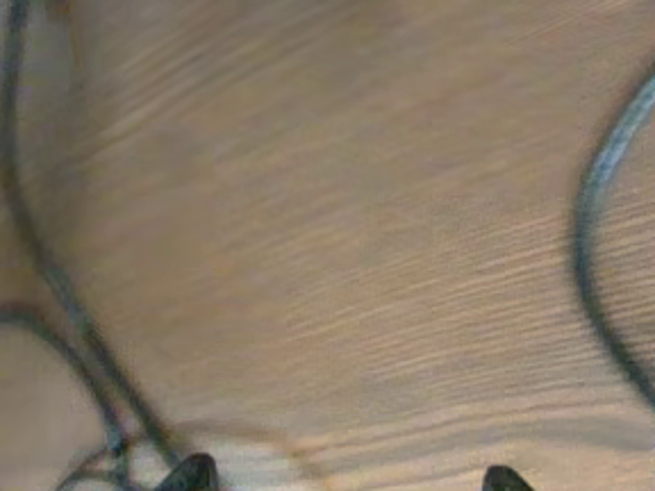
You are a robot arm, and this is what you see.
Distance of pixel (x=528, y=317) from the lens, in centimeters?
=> 24.9 centimeters
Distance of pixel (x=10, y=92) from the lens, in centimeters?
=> 36.0 centimeters
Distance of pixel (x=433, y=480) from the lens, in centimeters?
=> 27.9 centimeters
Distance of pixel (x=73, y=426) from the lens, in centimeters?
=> 38.2 centimeters
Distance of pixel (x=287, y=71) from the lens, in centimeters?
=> 28.1 centimeters
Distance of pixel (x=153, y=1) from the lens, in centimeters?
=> 30.9 centimeters
